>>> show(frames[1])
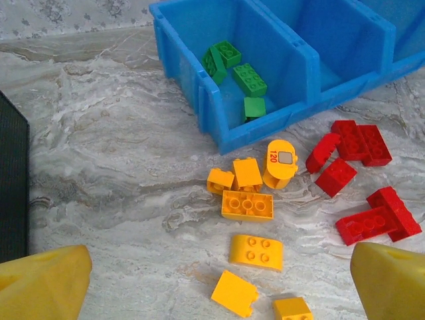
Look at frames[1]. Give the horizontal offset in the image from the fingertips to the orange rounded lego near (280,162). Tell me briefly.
About 0.083m right.

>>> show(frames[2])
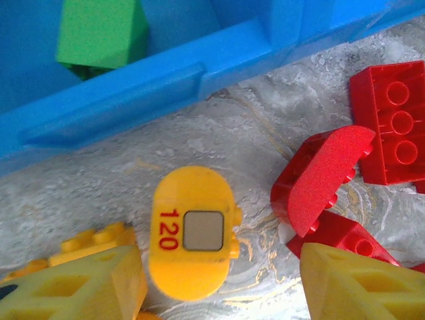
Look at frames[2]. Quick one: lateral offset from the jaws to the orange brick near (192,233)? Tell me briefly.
0.013m left.

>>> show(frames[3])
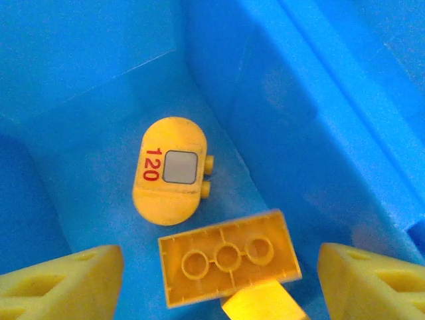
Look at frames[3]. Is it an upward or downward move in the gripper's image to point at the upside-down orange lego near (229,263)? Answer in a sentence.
Head down to aim at the upside-down orange lego near (229,263).

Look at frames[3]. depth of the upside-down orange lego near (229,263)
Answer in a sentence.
Its depth is about 0.120m.

